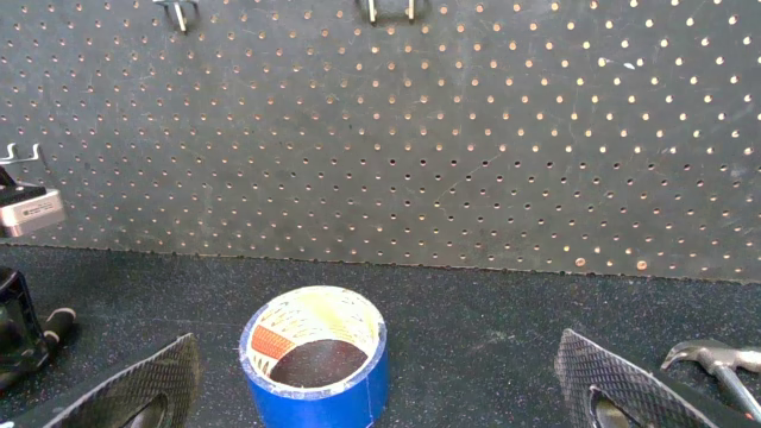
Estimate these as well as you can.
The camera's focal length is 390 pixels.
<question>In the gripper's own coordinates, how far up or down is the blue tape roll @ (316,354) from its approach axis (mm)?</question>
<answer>The up/down offset of the blue tape roll @ (316,354) from the tool axis, in gripper coordinates, is 151 mm down.</answer>
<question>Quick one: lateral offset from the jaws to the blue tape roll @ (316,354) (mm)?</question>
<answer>For the blue tape roll @ (316,354): 48 mm to the left.</answer>
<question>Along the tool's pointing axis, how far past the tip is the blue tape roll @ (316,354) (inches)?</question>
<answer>5.1 in more.</answer>
